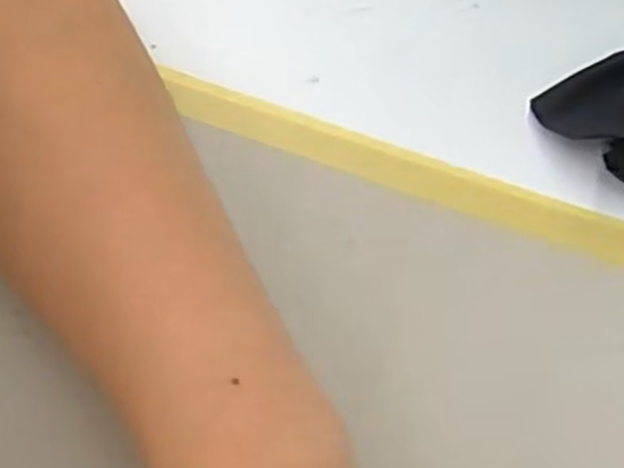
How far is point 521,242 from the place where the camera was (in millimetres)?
277

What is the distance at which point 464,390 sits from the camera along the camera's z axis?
0.25 meters

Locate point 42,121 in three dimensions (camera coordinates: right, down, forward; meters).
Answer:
(-0.071, -0.029, 0.206)

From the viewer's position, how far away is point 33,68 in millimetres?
208

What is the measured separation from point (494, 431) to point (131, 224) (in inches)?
4.76

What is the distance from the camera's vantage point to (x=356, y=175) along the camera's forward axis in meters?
0.28

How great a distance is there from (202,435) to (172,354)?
20 millimetres

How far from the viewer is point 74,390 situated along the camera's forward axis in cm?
23.6

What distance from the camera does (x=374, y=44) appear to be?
30.8cm

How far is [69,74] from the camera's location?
0.698 ft

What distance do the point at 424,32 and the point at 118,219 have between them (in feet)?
0.52

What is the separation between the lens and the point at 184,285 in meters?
0.21

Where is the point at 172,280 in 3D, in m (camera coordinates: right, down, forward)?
(-0.035, 0.011, 0.205)

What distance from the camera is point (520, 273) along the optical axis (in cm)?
27.1

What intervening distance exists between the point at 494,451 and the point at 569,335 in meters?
0.04

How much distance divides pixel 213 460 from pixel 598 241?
15.3cm

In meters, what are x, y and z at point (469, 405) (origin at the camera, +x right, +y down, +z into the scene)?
(0.044, 0.048, 0.252)
